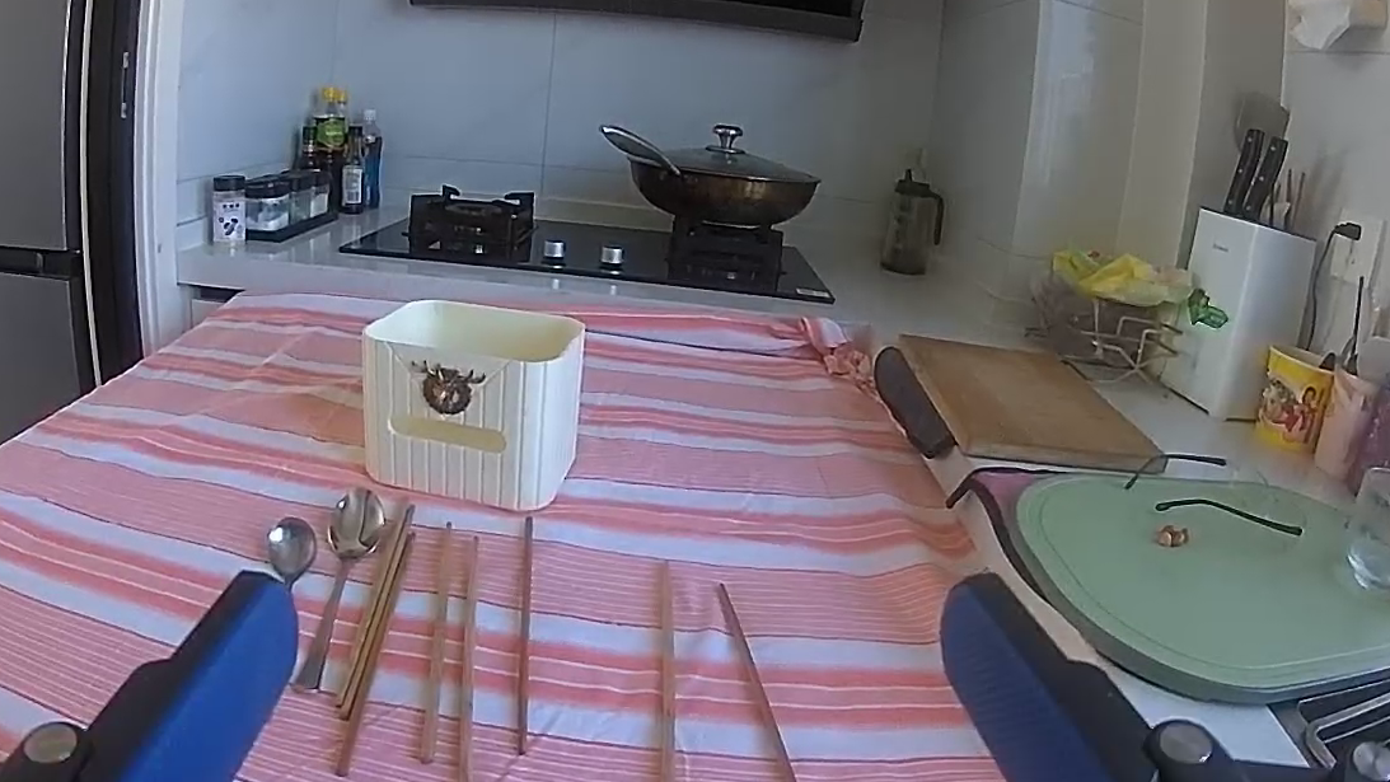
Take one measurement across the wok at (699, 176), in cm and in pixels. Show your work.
True size ≈ 28.9 cm
Edge pixels: (632, 176), (811, 176)
Apparent size = 811 − 632 = 179 px
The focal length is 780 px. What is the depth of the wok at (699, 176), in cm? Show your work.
Depth = focal length × true size / apparent size = 780 × 28.9 / 179 = 125.9 cm
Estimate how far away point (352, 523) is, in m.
0.523
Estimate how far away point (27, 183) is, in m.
1.004
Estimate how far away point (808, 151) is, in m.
1.512
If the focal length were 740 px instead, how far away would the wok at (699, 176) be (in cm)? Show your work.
Depth = focal length × true size / apparent size = 740 × 28.9 / 179 = 119.5 cm
